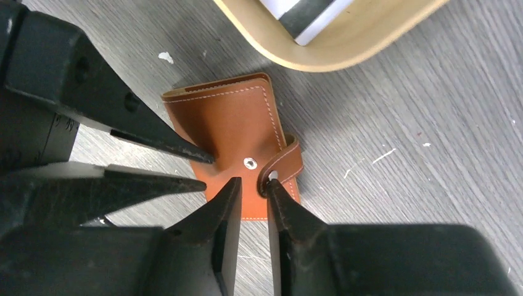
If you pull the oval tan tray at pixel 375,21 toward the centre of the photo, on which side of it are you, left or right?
left

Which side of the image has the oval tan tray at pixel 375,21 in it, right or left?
right

